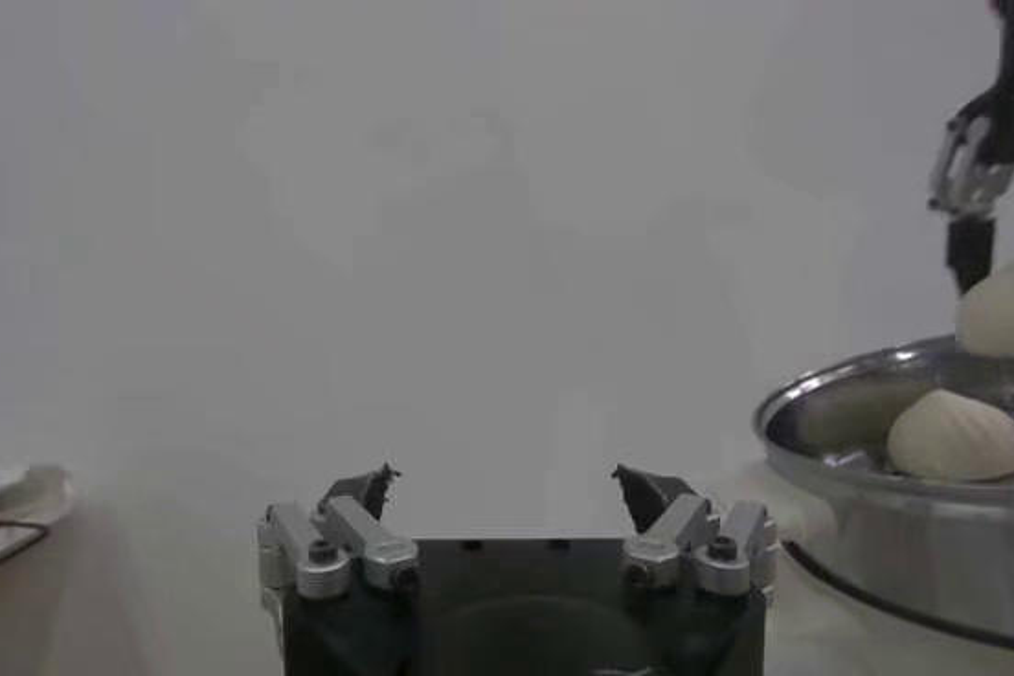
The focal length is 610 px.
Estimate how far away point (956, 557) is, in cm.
26.2
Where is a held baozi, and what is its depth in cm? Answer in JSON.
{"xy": [1013, 302], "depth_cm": 29.5}
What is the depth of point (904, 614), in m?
0.287
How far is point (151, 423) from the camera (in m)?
0.645
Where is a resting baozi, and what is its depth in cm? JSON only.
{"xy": [957, 436], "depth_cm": 39.6}
